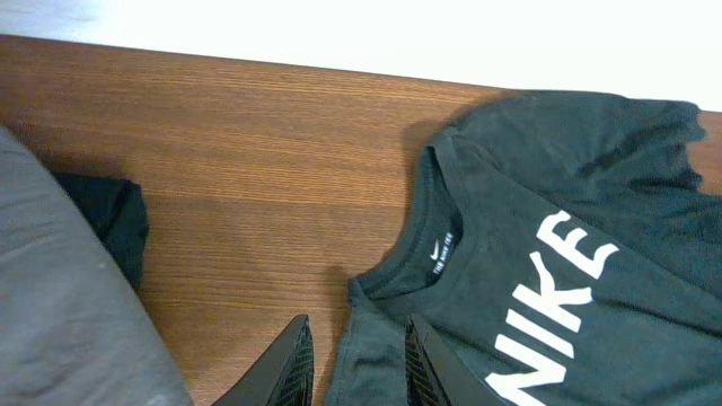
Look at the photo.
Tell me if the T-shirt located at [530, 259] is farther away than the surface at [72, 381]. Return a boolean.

true

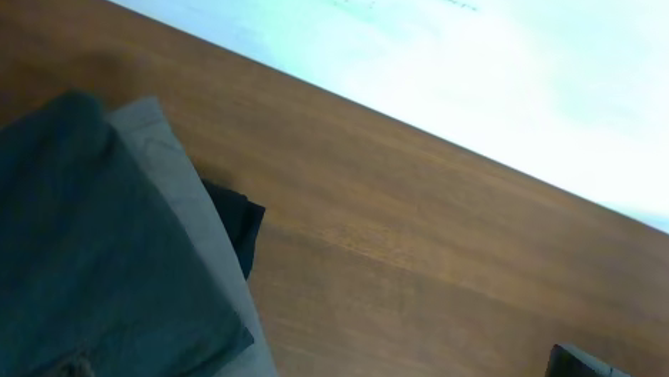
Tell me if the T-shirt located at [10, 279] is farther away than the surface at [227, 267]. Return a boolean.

false

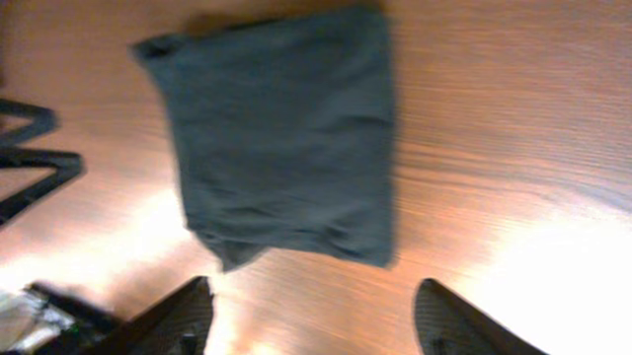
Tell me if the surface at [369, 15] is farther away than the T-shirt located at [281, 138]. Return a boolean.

false

